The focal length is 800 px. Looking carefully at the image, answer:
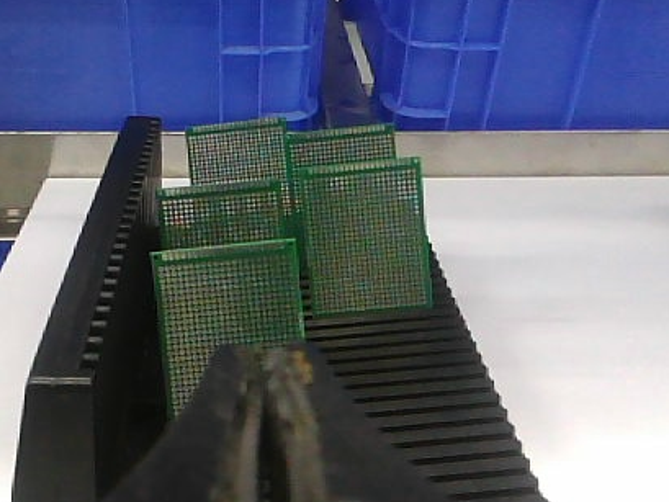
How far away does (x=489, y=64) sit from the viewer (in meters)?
0.598

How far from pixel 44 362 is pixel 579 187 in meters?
0.475

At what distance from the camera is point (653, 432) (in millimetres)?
391

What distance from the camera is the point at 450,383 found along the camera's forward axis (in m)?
0.357

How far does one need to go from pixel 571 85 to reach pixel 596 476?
34.3cm

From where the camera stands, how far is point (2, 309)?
1.442 feet

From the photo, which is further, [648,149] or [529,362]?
[648,149]

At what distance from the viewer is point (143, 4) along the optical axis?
1.751 feet

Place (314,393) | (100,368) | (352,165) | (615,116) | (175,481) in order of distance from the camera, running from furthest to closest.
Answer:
(615,116) > (352,165) > (100,368) > (314,393) > (175,481)

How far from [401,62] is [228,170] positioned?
0.197 metres

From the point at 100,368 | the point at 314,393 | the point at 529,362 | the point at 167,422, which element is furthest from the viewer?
the point at 529,362

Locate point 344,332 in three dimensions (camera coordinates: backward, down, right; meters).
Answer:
(-0.389, 0.039, 0.004)

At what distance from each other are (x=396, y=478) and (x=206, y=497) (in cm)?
1.9

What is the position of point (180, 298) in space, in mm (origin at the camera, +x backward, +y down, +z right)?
(-329, 20, -64)

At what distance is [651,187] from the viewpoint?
63.6 centimetres

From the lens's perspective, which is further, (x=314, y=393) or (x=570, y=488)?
(x=570, y=488)

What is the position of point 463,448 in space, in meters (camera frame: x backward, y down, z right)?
(-0.321, 0.076, 0.049)

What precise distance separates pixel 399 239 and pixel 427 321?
42 mm

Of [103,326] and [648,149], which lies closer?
[103,326]

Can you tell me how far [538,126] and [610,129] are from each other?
53mm

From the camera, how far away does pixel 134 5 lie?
534 mm

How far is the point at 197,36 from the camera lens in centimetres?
55.4

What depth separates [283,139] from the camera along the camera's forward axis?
0.432m
